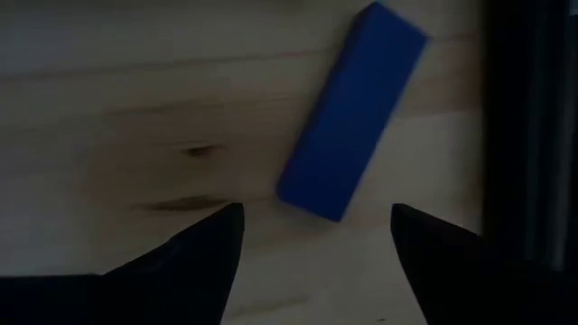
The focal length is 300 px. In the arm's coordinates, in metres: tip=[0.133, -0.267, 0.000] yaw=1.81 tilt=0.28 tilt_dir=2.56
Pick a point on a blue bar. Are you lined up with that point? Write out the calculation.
Blue bar: pixel (352, 124)
Spot straight below the gripper: (320, 213)
Offset right in the picture: about 0.011 m
Offset up in the picture: about 0.032 m
Picture right, in the arm's axes = (cos(yaw), sin(yaw)) = (cos(1.81), sin(1.81)) = (-0.237, 0.972)
Picture up, in the arm's axes = (-sin(yaw), cos(yaw)) = (-0.972, -0.237)
Move = offset right * picture right + offset up * picture up = 0.011 * (-0.237, 0.972) + 0.032 * (-0.972, -0.237) = (-0.034, 0.003) m
Goal = tip + move = (0.133, -0.267) + (-0.034, 0.003) = (0.099, -0.264) m
Length of the move = sqrt((-0.034)^2 + 0.003^2) = 0.034 m
Lined up (within 0.02 m)? 0.034 >= 0.02, so no
